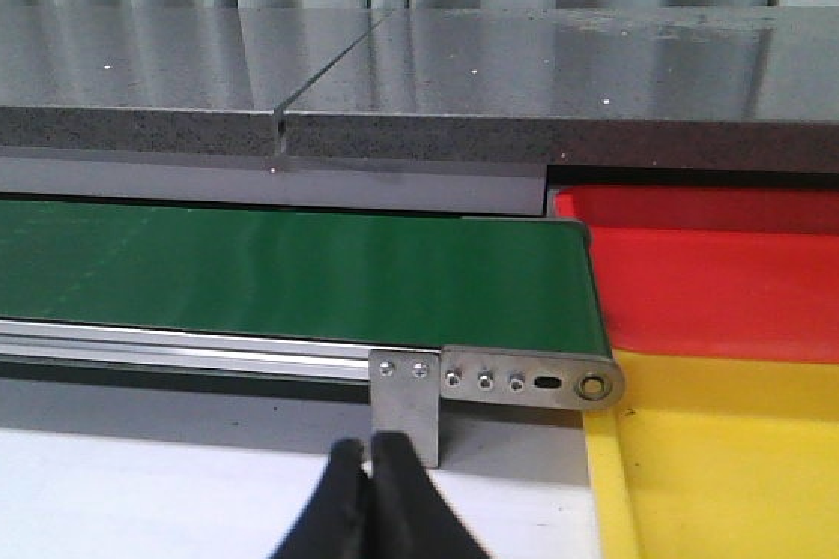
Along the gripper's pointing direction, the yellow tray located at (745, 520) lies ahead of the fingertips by 17.7 cm.
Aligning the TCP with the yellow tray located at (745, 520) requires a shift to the right.
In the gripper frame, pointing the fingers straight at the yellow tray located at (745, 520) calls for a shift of 16.4 cm right and 14.0 cm down.
